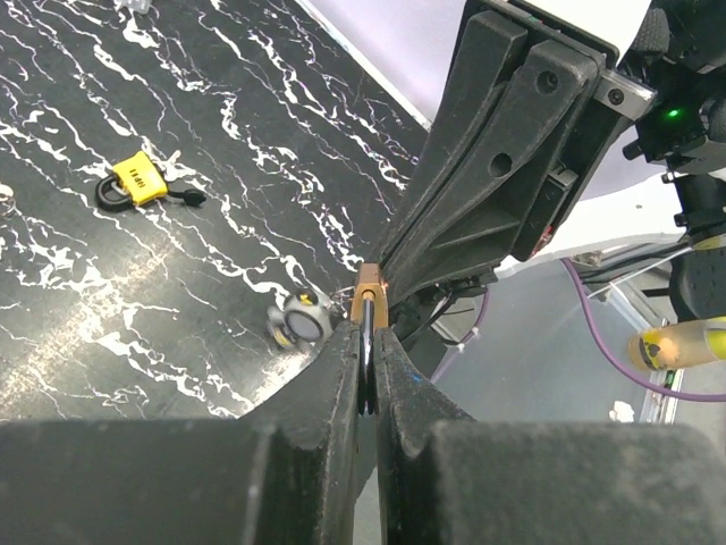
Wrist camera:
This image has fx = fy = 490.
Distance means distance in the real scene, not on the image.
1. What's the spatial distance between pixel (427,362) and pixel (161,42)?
51.8 cm
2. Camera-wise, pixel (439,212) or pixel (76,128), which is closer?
Pixel (439,212)
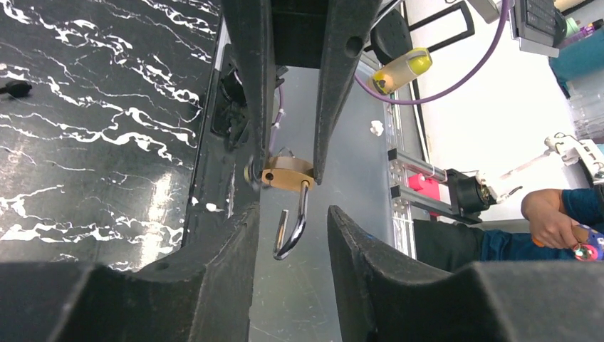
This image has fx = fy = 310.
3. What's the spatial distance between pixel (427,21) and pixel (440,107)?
112.3 cm
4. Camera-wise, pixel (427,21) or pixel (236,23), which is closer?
Pixel (236,23)
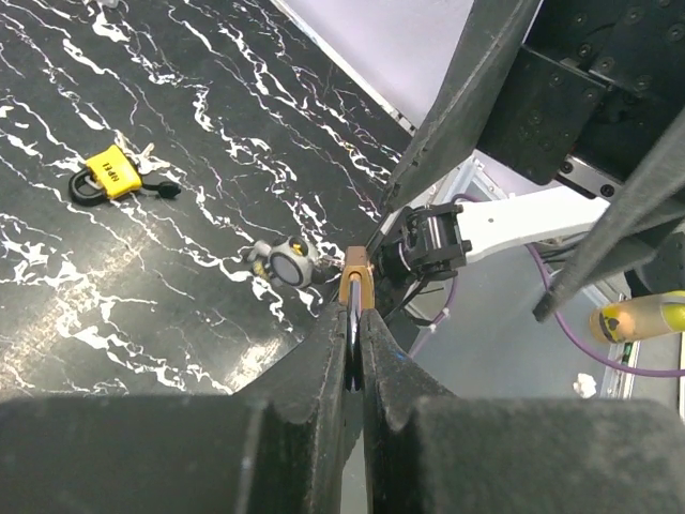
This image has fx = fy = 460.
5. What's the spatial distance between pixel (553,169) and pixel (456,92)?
5.9 cm
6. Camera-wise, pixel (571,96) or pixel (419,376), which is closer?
Pixel (419,376)
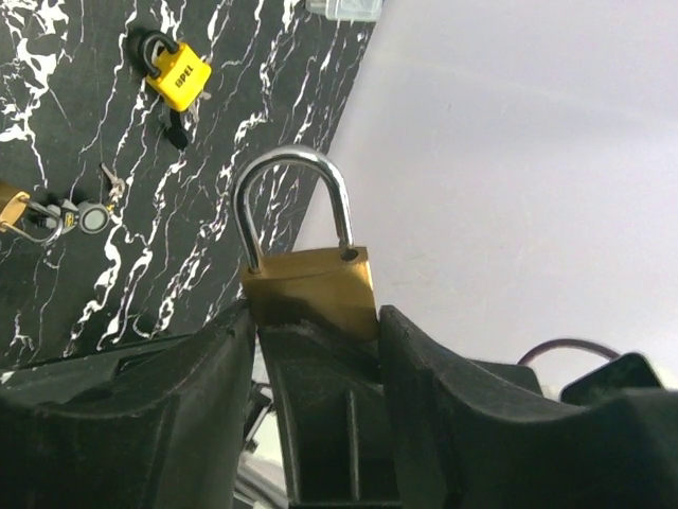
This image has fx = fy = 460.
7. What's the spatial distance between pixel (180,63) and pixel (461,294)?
53.2 cm
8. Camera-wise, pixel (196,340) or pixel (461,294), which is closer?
Pixel (196,340)
